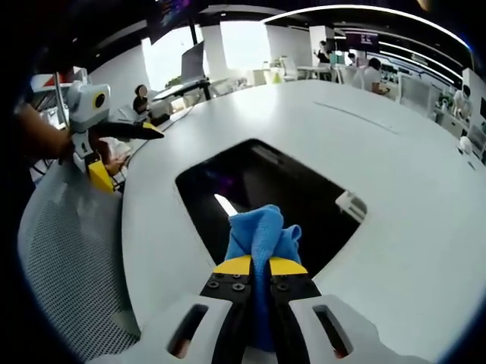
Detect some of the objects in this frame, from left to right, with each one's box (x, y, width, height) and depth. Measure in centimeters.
laptop: [156, 41, 50, 59]; 70.3 cm
black glass panel: [176, 140, 183, 136]; 21.3 cm
white office chair: [280, 56, 18, 26]; 290.9 cm
white office chair: [336, 65, 22, 20]; 145.1 cm
white office chair: [351, 68, 13, 21]; 126.8 cm

